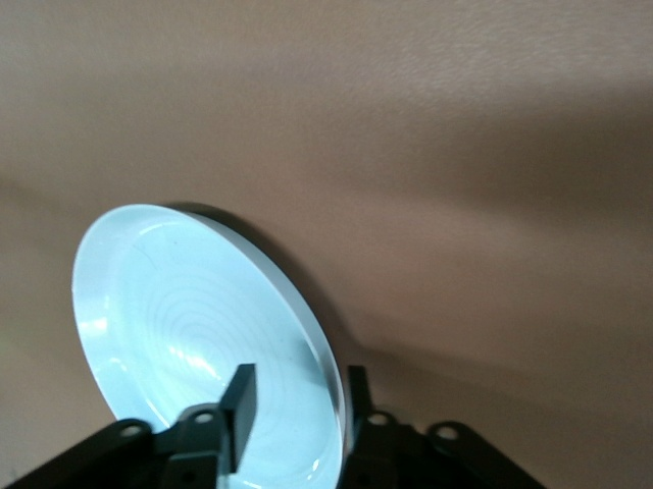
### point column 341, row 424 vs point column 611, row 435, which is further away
Point column 341, row 424

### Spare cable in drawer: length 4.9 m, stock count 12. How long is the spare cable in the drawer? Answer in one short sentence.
The spare cable is 4.9 m long.

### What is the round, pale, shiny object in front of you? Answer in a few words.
A plate or shallow dish

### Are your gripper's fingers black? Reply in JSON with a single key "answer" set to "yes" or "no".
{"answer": "yes"}

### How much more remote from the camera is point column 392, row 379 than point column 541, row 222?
0.044 m

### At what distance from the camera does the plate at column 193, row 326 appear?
0.214 m

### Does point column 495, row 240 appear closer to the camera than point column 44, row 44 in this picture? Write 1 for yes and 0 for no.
1

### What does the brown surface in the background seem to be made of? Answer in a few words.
Brown paper or cardboard

